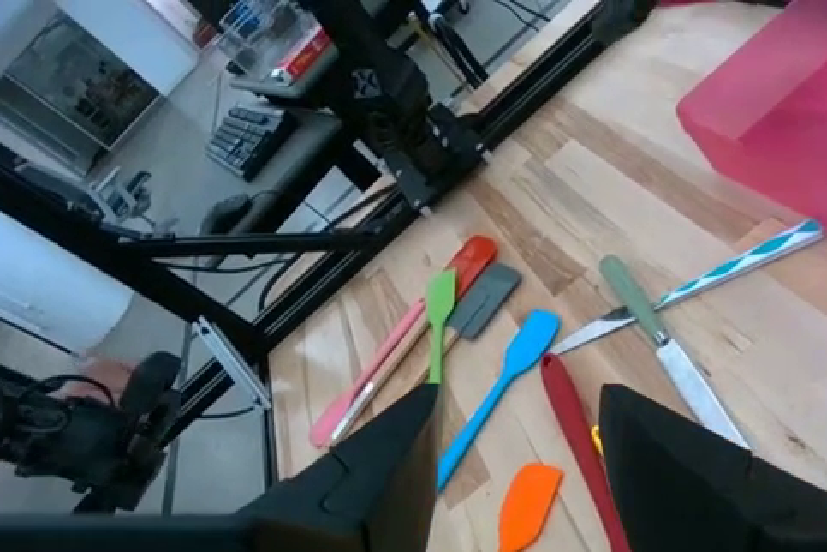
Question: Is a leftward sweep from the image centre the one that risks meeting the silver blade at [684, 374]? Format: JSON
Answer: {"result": "no"}

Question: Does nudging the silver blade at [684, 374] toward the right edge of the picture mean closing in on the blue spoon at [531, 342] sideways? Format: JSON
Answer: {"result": "no"}

